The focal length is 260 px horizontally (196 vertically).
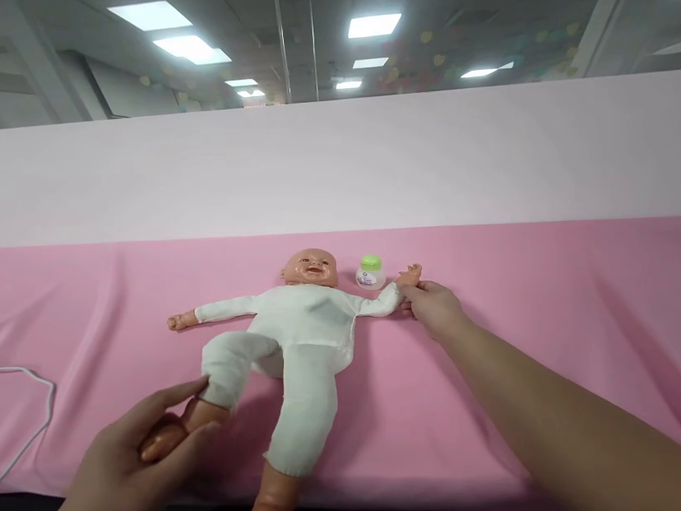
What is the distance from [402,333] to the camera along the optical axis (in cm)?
43.1

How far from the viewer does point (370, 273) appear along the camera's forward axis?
0.531 meters

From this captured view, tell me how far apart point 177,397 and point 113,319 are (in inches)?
15.22

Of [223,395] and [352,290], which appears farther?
[352,290]

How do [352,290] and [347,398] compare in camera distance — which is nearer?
[347,398]

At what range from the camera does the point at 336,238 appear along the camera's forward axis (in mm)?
863

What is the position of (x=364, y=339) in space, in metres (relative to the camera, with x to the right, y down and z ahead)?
(0.037, 0.177, 0.422)

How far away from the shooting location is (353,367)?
0.370 metres

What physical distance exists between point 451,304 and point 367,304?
13.4 cm

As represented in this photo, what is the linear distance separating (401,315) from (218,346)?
0.300 m

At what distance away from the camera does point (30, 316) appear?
1.624 feet

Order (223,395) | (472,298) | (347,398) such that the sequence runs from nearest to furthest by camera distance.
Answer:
(223,395) < (347,398) < (472,298)

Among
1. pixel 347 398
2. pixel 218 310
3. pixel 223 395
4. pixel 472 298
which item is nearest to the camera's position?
pixel 223 395

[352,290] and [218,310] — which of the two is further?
[352,290]

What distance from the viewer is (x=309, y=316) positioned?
1.282ft

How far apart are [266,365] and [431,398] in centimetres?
21.2

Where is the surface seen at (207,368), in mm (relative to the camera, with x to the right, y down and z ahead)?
(-143, 161, 266)

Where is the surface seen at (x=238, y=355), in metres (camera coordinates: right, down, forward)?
(-0.114, 0.146, 0.278)

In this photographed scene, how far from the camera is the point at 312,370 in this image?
0.949 ft

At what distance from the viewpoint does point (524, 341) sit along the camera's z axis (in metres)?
0.436

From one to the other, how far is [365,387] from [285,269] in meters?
0.289

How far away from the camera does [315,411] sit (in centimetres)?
25.2

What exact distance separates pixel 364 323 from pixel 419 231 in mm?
513
